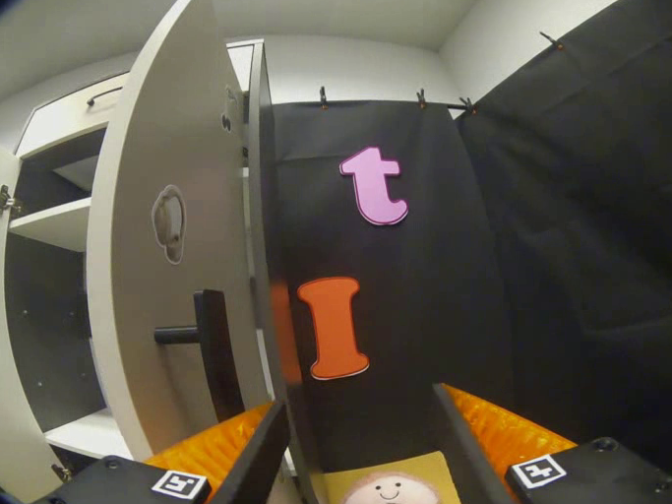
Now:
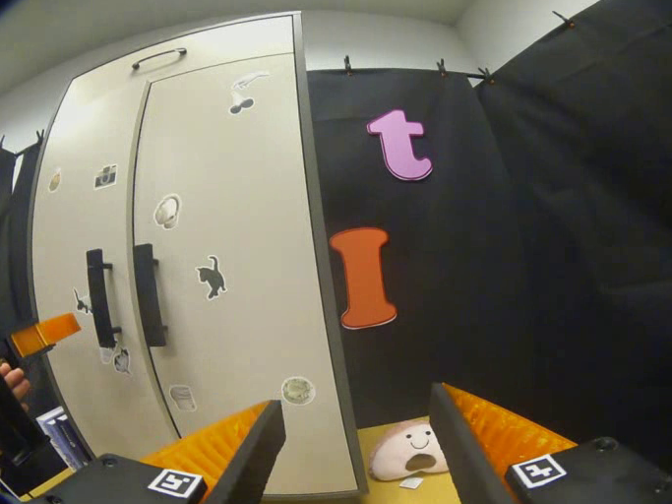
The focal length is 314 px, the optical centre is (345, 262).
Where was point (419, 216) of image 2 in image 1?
[393, 262]
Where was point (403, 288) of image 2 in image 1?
[376, 338]
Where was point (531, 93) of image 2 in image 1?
[515, 124]
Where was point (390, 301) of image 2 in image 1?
[361, 352]
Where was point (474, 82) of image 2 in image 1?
[455, 113]
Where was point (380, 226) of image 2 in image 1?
[351, 275]
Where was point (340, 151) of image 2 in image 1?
[310, 194]
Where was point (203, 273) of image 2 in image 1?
hidden
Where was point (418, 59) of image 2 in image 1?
[398, 89]
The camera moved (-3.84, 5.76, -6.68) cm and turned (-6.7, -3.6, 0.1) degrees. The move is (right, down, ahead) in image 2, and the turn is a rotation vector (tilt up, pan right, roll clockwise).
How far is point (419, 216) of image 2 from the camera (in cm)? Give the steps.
In image 1: (393, 262)
Lens distortion: too large to triangulate
Estimated depth ~ 97.0 cm
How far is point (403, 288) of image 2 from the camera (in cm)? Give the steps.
In image 1: (376, 338)
Lens distortion: too large to triangulate
Estimated depth ~ 96.2 cm
